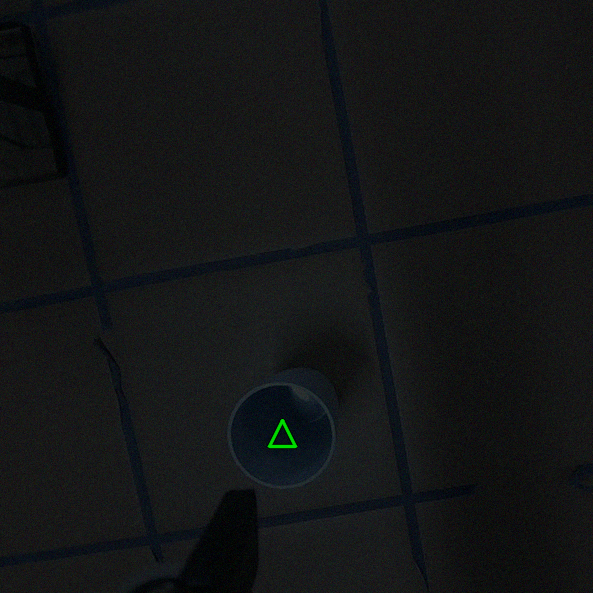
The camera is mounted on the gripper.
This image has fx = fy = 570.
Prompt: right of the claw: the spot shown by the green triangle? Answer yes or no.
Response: no

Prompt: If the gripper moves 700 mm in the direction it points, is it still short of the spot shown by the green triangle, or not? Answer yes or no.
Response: no

